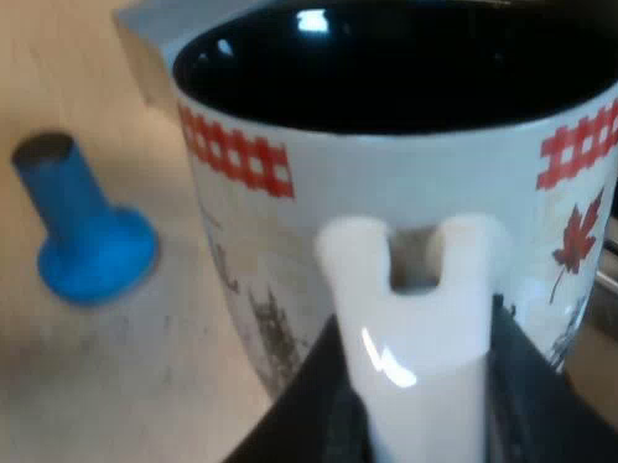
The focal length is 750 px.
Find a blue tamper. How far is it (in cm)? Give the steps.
Position in the image: (82, 227)
Opposite edges: (13, 163), (130, 289)
Size in pixels = √((130 - 13)² + (289 - 163)²) = 172 px
Actual size ≈ 7.5 cm
Distance from the camera = focal length · actual size / size in pixels = 750 · 7.5 / 172 = 32.7 cm
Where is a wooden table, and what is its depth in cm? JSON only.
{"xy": [76, 86], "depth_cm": 47.3}
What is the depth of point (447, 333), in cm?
9.3
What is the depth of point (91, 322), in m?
0.34
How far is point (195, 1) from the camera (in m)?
0.42
